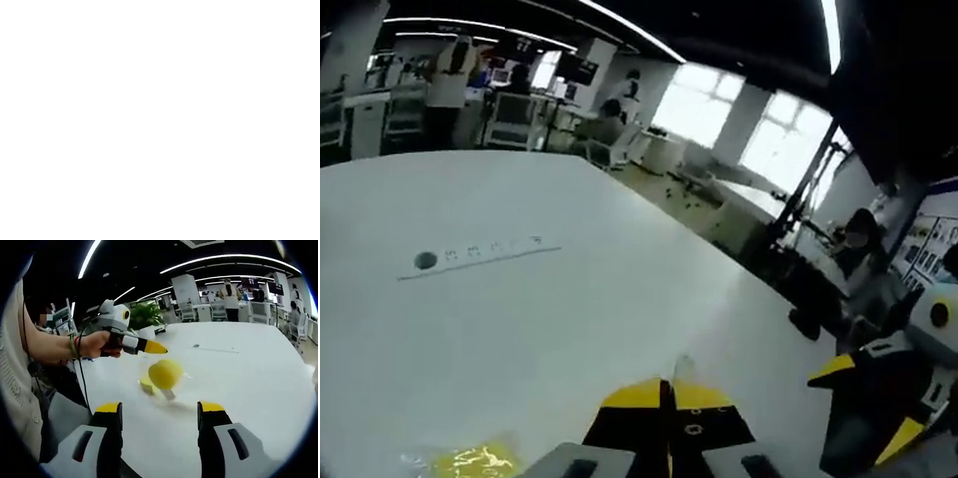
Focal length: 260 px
Is the separation between the spot at pixel (834, 143) and the camera under 300 centimetres?
Yes
Quick check: how far is the spot at pixel (834, 143) from the table @ (515, 319)? Write numbers in words.
One hundred ninety centimetres
What depth does the camera see the spot at pixel (686, 311) at? Write numbers in words.
Forty-four centimetres
In this picture, how far from the camera is the spot at pixel (785, 77)? Write numbers in words.
Three hundred thirty-four centimetres
What is the direct line distance between the spot at pixel (617, 199) and the spot at pixel (706, 127)? Write numbers in words.
Four hundred seventy-four centimetres
Find the distance between the spot at pixel (617, 199) and the camera. Write numbers in words.
Seventy-nine centimetres
